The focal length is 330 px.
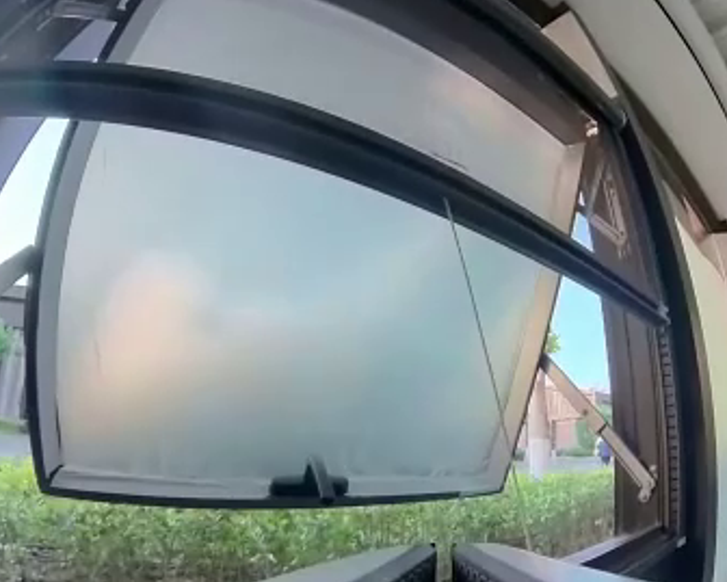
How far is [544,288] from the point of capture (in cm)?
59.1

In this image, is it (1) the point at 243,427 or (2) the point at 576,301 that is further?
(2) the point at 576,301

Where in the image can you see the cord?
(477, 319)

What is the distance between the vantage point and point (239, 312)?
1.490 feet

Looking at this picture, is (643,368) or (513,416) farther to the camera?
(513,416)

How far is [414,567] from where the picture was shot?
2.70 inches

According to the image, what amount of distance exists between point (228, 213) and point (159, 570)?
102.0cm

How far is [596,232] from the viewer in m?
0.540

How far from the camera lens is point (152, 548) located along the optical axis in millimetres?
724

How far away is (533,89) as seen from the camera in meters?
0.540

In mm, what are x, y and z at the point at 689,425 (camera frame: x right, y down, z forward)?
(434, 154, 276)

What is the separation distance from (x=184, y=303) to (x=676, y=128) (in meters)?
1.932

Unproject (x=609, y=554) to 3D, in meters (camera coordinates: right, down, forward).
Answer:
(0.229, 0.243, 0.184)

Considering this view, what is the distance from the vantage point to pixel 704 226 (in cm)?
153.1

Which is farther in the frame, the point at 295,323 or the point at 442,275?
the point at 442,275

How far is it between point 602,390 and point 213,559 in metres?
1.137

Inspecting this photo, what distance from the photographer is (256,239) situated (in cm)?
46.6

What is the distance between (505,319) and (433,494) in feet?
1.184
